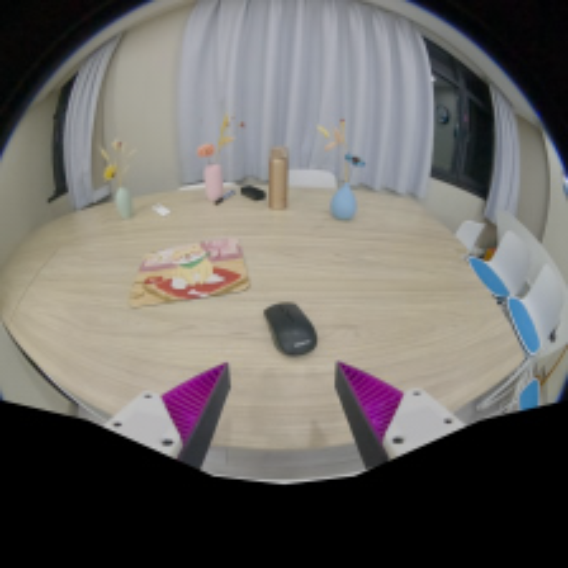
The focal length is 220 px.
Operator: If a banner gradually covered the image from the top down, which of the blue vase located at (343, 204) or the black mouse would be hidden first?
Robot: the blue vase
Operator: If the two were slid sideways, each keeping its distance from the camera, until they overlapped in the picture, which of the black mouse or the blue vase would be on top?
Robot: the black mouse
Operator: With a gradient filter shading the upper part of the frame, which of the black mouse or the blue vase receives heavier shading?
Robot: the blue vase
